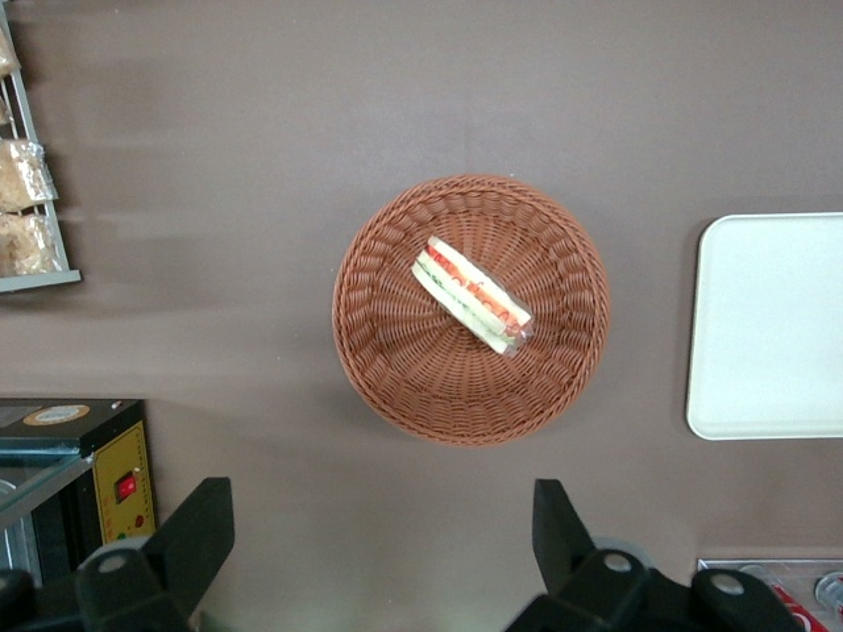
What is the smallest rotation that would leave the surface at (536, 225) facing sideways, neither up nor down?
roughly 29 degrees
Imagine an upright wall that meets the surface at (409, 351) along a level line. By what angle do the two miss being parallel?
roughly 89 degrees
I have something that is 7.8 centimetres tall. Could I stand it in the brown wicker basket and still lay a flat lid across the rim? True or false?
false
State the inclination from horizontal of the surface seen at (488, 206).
roughly 60 degrees
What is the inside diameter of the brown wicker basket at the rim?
roughly 27.5 centimetres
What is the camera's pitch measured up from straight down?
roughly 10 degrees
